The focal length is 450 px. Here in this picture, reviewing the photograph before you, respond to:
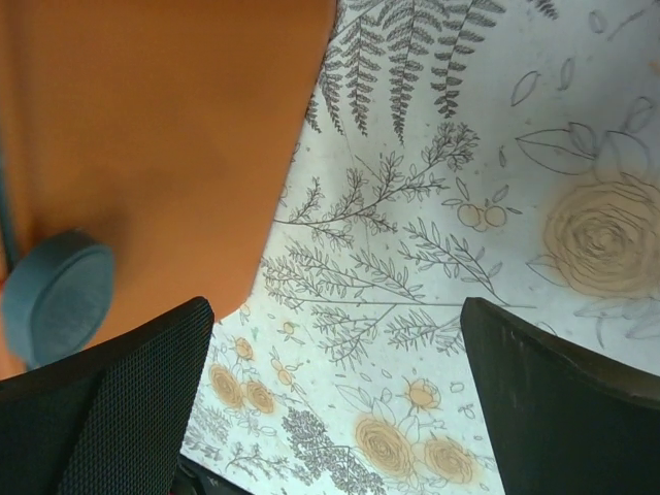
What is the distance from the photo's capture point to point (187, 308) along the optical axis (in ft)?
0.43

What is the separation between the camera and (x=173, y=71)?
5.50 inches

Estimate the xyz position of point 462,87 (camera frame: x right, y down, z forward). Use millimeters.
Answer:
(48, -58, 159)

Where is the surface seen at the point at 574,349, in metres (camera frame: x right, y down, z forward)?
(0.054, 0.022, 0.096)

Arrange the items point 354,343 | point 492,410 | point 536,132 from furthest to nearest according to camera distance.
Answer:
1. point 354,343
2. point 536,132
3. point 492,410

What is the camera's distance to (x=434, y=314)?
20.1 cm

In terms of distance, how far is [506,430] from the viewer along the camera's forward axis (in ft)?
0.37

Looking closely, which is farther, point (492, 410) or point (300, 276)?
point (300, 276)

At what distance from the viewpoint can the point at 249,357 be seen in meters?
0.31

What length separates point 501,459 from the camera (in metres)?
0.12

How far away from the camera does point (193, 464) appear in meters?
0.45

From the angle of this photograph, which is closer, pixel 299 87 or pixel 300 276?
pixel 299 87

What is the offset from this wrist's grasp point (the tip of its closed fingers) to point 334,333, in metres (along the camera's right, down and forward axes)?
(0.000, 0.028, 0.098)

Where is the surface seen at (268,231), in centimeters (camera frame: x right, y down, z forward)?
(-3.4, -0.9, 25.1)

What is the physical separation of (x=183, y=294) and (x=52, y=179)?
99mm

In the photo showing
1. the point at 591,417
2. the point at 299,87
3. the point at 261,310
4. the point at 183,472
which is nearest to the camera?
the point at 591,417

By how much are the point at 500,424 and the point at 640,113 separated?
0.325ft

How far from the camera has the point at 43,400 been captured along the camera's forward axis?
0.221 feet

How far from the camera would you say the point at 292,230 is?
0.24 meters

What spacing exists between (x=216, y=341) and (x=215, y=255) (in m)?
0.14

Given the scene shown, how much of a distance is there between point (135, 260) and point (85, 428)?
10.4 centimetres

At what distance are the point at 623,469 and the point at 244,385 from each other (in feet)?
0.96

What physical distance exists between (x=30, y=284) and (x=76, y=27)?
0.07m

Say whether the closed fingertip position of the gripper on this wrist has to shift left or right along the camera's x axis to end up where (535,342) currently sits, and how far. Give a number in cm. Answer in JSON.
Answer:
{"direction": "right", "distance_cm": 4.4}

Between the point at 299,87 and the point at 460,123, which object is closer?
the point at 460,123

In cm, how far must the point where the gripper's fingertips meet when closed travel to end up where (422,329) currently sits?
7.4

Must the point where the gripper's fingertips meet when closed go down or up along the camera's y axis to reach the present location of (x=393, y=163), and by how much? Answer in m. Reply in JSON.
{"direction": "up", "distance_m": 0.055}
